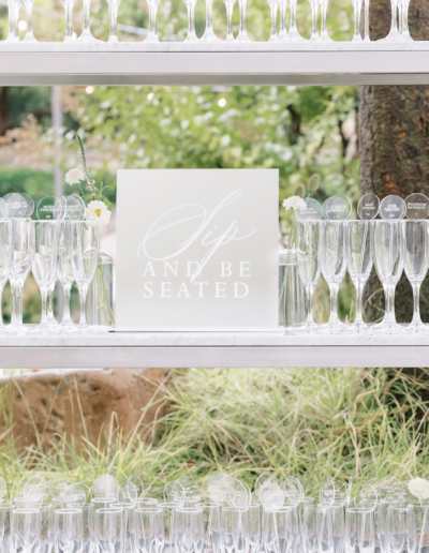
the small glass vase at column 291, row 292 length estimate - 0.15 meters
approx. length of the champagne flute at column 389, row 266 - 0.20 meters
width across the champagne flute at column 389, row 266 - 0.05 meters
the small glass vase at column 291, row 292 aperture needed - 0.05 meters
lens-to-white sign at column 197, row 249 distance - 1.92 meters
